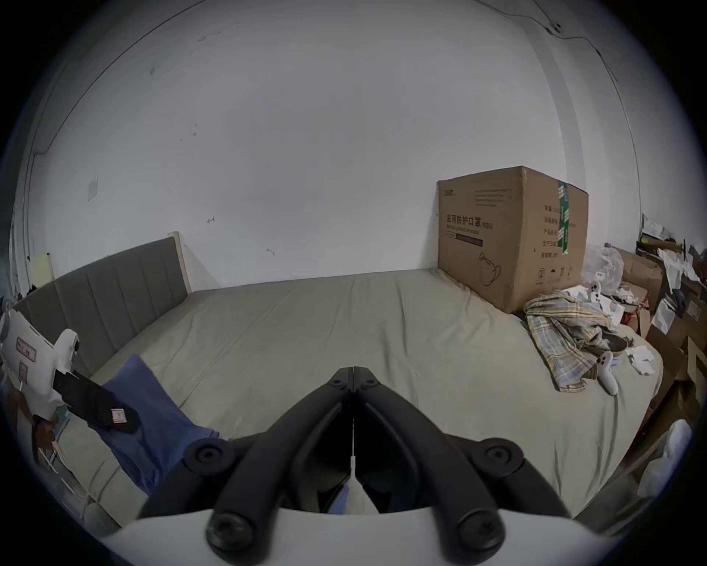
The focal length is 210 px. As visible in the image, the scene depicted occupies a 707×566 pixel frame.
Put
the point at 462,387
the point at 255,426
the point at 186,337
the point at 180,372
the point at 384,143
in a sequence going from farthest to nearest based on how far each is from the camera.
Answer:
the point at 384,143 > the point at 186,337 > the point at 180,372 > the point at 462,387 > the point at 255,426

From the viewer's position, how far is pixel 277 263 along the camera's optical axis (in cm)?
106.6

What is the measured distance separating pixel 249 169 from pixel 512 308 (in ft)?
4.304

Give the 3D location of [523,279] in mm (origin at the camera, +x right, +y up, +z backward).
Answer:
(578, 13, -556)

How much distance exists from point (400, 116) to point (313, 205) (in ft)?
2.232

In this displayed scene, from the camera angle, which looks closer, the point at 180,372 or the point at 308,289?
the point at 180,372

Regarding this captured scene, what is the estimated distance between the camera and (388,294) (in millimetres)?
813

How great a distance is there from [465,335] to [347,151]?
0.959m

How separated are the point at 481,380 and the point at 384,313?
1.228ft

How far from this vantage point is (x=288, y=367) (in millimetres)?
448

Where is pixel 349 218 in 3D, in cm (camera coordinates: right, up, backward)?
(-2.1, 33.0, -103.4)

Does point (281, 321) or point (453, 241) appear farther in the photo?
point (453, 241)

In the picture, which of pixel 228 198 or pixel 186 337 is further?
pixel 228 198

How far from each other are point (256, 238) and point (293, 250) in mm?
208

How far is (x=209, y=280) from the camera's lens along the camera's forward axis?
1.044 meters

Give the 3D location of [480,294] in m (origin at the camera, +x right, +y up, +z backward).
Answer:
(0.523, -0.048, -0.757)

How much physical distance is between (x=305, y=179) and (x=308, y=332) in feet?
2.483

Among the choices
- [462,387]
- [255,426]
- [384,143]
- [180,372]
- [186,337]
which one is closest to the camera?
[255,426]

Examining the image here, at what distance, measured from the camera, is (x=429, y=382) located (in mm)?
377

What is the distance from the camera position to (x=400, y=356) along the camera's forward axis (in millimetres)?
463

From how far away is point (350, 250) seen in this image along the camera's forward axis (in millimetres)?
1088

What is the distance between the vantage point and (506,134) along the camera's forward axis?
0.896 meters

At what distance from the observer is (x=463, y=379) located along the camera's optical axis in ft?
1.211
